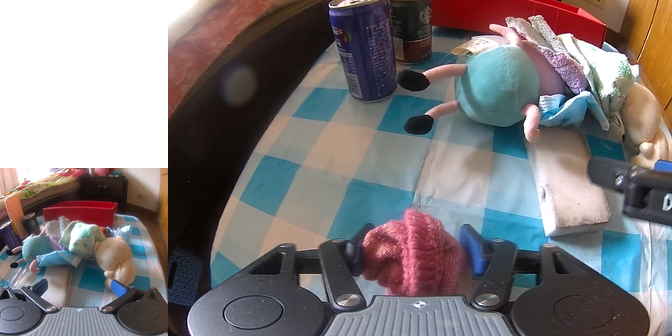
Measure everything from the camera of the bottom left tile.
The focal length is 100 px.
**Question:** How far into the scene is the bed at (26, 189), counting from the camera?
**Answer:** 0.470 m

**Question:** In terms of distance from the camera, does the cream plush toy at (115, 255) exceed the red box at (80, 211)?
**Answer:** no

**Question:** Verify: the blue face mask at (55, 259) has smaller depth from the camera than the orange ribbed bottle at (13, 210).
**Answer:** yes

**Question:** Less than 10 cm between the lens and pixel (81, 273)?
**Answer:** no

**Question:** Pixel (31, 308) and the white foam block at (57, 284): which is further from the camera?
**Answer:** the white foam block at (57, 284)

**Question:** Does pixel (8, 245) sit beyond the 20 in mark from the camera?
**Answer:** no

